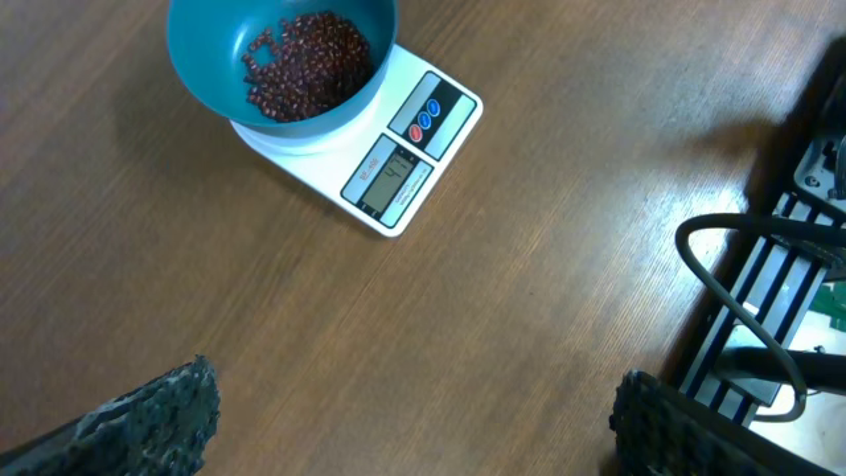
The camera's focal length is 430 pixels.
- Check whether the end effector's approach axis comes within 2.8 cm of the scale at column 374, row 164.
- No
- Are my finger tips less than 30 cm off from the bowl at column 213, row 25?
- No
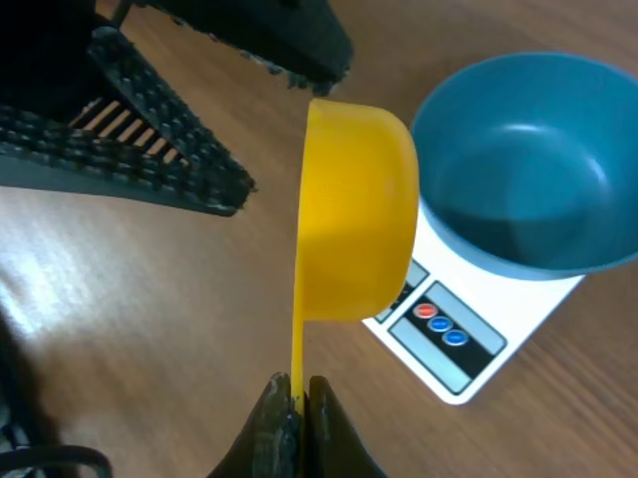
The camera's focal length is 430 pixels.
- Are my finger tips less than 10 cm off from the yellow scoop at column 359, row 158?
- Yes
